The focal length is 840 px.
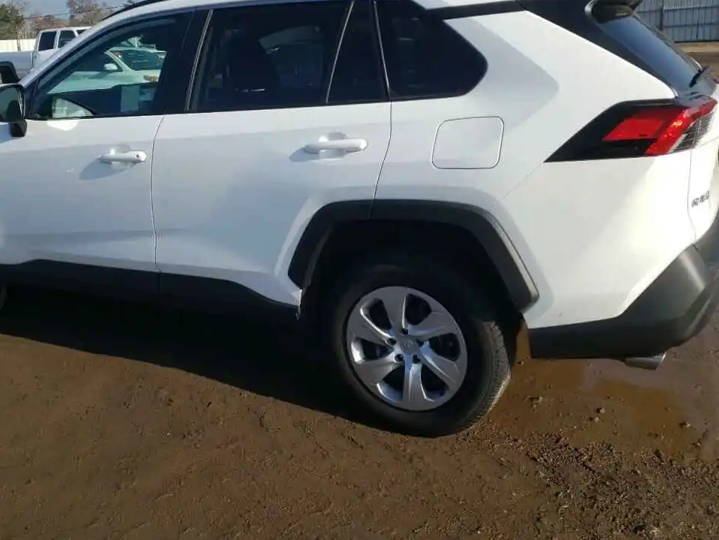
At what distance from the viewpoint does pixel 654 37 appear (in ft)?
11.5

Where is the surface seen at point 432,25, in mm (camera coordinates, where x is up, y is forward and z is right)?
(987, 3385, 295)

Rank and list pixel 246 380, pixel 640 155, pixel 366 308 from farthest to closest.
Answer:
pixel 246 380 > pixel 366 308 > pixel 640 155

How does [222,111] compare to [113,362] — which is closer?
[222,111]

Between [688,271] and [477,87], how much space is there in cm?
105

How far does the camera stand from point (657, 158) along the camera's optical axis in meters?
3.05

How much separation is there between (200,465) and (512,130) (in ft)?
6.09

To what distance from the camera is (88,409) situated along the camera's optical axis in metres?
4.00

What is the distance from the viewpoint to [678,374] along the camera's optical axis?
4246 millimetres

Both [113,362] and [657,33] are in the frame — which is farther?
[113,362]

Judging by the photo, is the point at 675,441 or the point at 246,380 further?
the point at 246,380

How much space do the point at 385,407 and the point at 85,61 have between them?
2341mm

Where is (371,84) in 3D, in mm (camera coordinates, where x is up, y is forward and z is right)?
(772, 3481, 50)

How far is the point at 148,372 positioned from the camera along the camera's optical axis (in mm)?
4383

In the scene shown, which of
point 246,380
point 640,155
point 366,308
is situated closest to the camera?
point 640,155

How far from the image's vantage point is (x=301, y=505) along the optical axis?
10.6 feet

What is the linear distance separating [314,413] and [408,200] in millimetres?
1192

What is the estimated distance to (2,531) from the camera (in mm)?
3089

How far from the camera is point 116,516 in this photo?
10.4 ft

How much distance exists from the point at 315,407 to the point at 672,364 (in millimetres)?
1828

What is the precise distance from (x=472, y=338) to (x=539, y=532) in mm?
771

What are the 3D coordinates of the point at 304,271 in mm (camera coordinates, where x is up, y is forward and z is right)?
(-5, 3642, -239)

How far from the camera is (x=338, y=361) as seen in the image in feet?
12.3
